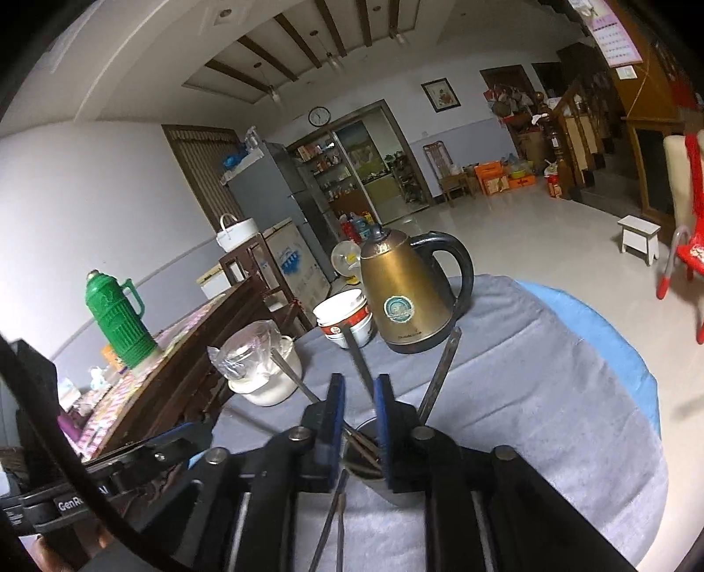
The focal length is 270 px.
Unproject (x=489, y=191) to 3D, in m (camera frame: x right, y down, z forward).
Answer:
(1.963, -1.753, 3.363)

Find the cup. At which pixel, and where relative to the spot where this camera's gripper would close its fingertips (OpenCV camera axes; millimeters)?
(361, 463), offset (4, 120, 117)

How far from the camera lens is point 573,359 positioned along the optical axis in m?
0.29

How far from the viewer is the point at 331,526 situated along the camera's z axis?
266 mm

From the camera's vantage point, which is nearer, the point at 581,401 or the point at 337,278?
the point at 581,401

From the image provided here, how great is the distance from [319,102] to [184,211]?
3.15 m

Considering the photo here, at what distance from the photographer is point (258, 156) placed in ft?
8.04

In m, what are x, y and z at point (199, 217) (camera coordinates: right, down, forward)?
(-1.474, -0.871, 2.128)

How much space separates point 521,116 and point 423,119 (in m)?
1.79

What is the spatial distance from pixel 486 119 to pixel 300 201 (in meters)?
3.49

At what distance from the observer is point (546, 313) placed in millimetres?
393

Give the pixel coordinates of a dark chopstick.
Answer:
(359,361)

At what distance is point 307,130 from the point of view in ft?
12.35

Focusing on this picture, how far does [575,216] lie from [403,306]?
248.0 centimetres

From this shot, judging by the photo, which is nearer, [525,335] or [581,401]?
[581,401]

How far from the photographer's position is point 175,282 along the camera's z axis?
168.8 centimetres

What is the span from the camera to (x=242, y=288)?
919 mm

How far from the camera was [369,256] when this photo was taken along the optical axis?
0.46 m

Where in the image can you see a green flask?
(117, 321)

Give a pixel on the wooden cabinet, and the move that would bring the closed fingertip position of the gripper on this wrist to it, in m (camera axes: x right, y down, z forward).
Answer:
[189,365], offset (-0.442, 0.111, 0.480)

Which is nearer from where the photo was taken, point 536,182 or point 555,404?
point 555,404
